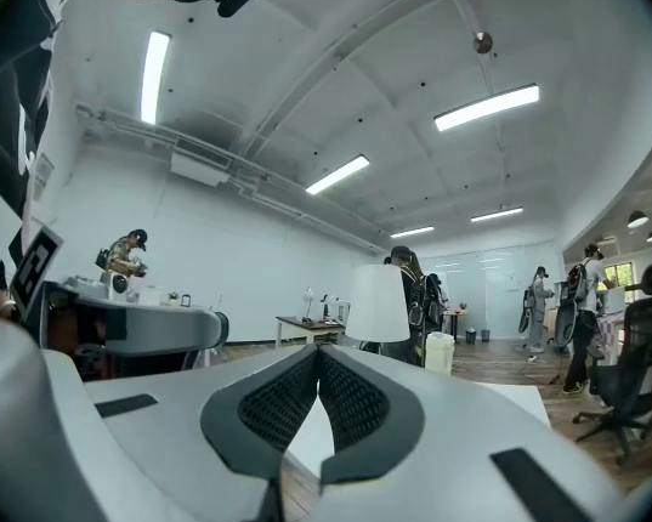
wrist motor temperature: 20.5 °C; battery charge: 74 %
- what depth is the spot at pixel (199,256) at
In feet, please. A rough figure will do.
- Relative to the camera, the spot at pixel (199,256) sits at a depth of 9 ft.
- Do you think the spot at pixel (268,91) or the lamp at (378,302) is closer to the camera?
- Of the spot at pixel (268,91) and the lamp at (378,302), the shallower in depth is the lamp at (378,302).
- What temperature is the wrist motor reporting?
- The wrist motor is reporting 20.5 °C.
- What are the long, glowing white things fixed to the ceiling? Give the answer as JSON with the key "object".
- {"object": "ceiling lights"}
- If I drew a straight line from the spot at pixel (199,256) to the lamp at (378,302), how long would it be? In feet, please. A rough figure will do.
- The distance from the spot at pixel (199,256) to the lamp at (378,302) is 11 ft.
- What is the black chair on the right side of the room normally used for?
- sitting at a desk
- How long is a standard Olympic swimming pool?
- A standard Olympic swimming pool is 50 metres long.
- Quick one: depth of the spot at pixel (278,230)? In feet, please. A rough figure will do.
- Relative to the camera, the spot at pixel (278,230) sits at a depth of 13 ft.
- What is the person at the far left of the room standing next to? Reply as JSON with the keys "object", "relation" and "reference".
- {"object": "person", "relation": "next to", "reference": "table"}
